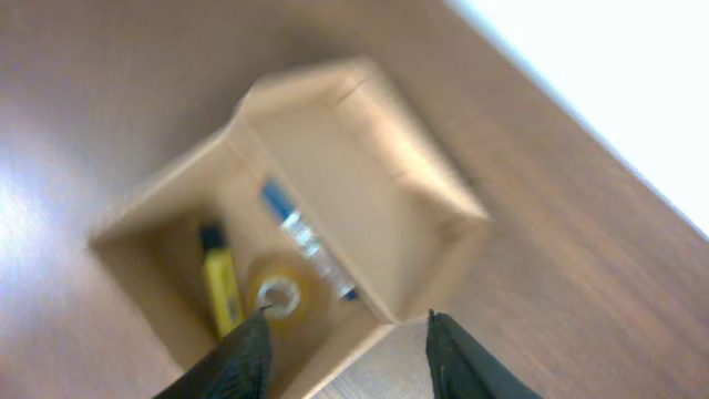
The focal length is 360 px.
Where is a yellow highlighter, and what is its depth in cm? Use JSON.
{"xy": [219, 276], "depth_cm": 33.5}
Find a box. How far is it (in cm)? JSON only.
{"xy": [324, 133], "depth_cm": 32.8}
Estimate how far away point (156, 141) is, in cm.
35.8
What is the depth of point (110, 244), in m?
0.285
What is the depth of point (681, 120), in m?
0.331
